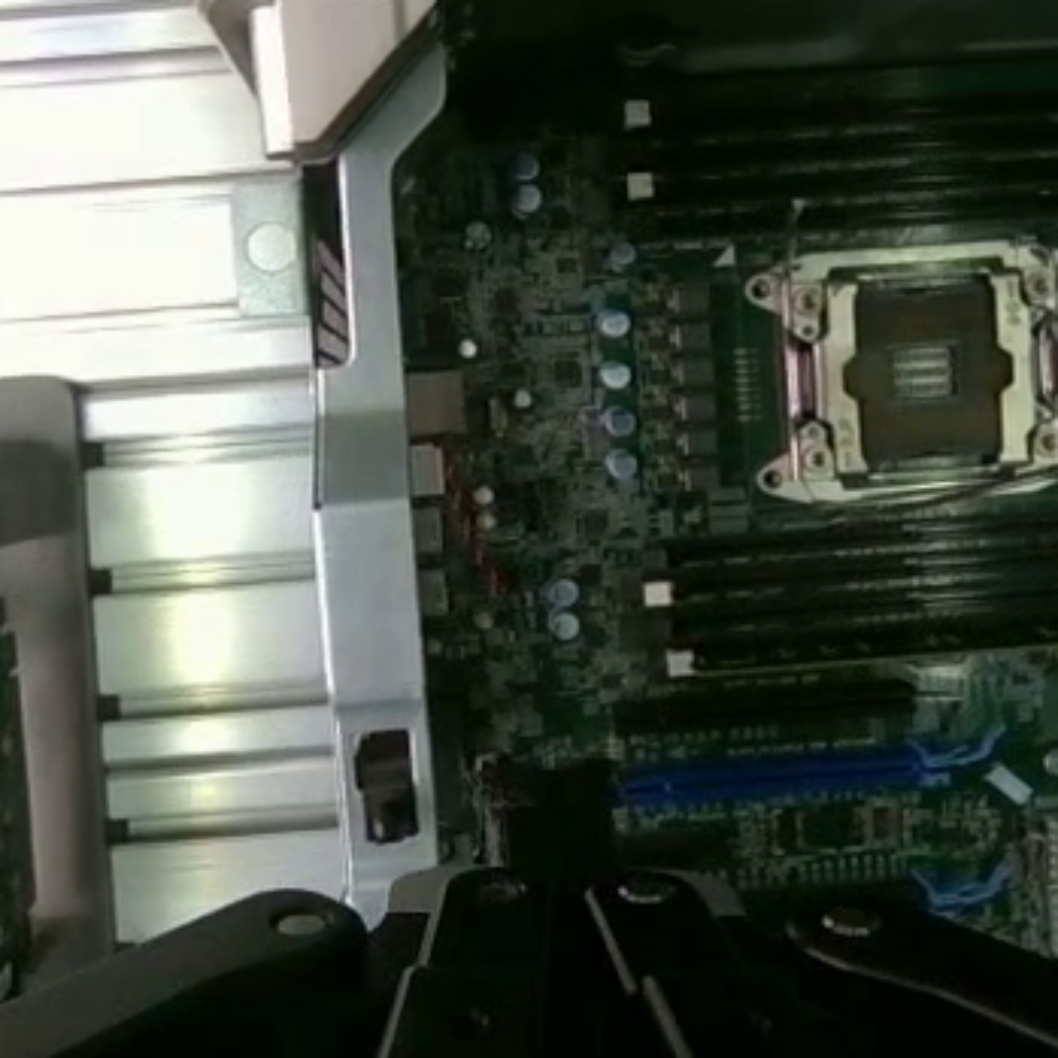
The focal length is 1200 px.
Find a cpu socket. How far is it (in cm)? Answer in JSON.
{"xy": [923, 374], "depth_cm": 35.0}
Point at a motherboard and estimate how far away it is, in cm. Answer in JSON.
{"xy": [895, 456], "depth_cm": 35.1}
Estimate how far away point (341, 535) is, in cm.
20.3
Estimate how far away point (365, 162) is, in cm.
21.6
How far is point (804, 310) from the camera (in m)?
0.348
